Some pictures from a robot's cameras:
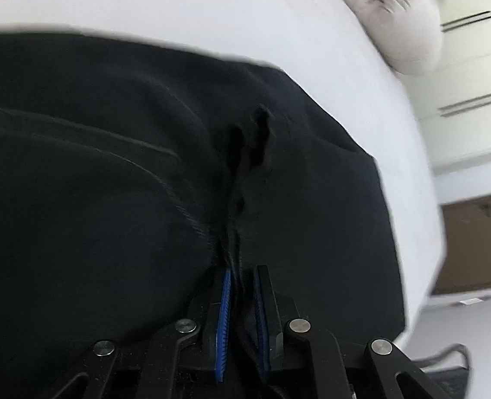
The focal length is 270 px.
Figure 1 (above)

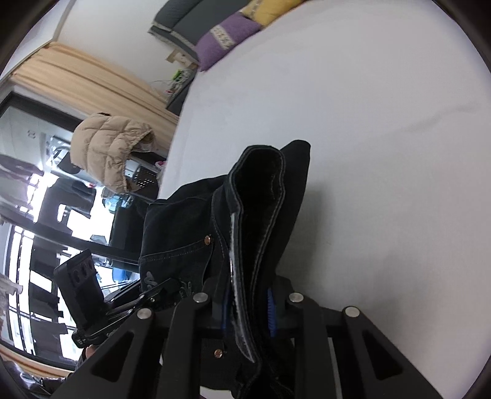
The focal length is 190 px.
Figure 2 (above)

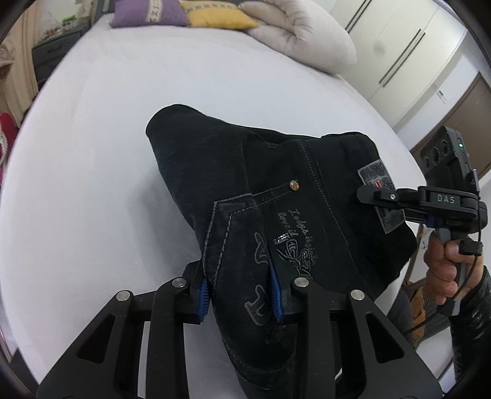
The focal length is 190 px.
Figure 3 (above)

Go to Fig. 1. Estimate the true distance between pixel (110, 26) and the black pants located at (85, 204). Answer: My estimate is 13.0 cm.
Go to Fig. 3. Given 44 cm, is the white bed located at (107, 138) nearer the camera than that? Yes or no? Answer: Yes
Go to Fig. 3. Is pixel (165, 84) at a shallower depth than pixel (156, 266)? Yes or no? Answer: No
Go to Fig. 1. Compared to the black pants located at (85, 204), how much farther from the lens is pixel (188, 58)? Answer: Looks like 6.5 cm.
